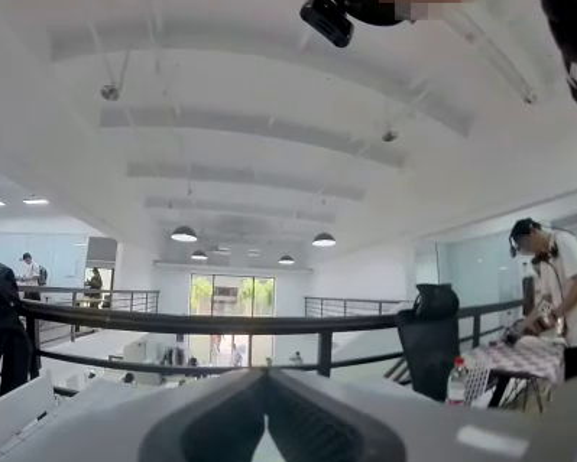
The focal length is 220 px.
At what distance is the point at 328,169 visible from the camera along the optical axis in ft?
14.686

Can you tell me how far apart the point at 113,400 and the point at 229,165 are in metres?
4.299

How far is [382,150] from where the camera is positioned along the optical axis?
12.988ft

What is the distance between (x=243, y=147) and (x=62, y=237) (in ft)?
15.065

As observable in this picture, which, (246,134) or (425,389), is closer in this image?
(425,389)

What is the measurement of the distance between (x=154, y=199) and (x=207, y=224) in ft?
5.053

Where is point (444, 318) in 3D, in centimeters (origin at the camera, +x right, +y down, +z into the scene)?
(83.9, 43.0, 99.1)

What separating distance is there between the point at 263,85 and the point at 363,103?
1.364 metres

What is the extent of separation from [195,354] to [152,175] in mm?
4770

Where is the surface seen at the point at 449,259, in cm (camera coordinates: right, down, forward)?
(385.9, 56.2, 471.7)

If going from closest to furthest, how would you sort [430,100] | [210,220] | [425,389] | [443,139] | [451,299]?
[425,389] → [451,299] → [430,100] → [443,139] → [210,220]

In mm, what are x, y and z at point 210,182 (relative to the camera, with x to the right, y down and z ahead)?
(-1620, -1057, 4425)

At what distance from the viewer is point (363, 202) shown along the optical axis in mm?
5275

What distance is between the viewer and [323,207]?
5.611 metres

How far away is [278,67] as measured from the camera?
2.385m

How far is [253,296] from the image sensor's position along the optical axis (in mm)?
5859

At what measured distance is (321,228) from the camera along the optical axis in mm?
6465

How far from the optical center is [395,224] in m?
4.382

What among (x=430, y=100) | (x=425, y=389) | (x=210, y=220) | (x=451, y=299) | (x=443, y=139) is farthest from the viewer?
(x=210, y=220)

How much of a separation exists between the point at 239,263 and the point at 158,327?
549.6 cm

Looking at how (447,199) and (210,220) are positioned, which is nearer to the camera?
(447,199)

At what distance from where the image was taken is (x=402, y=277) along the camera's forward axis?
4.234m

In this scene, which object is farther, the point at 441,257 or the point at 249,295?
the point at 249,295
